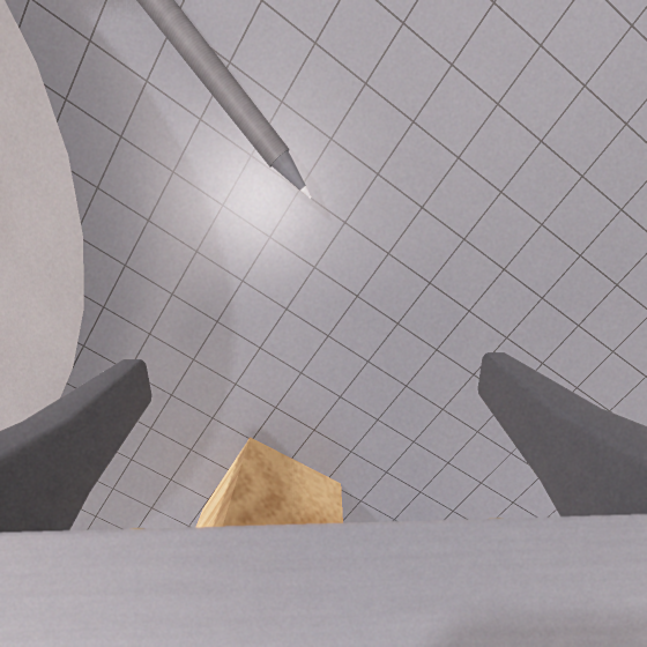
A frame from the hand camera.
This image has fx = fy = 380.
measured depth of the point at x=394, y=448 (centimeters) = 13.9
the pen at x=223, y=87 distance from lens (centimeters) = 9.6
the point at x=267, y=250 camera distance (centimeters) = 11.6
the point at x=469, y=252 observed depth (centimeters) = 11.6
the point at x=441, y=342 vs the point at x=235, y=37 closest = point at x=235, y=37
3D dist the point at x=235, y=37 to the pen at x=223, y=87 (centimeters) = 1.5
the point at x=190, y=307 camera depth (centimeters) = 12.2
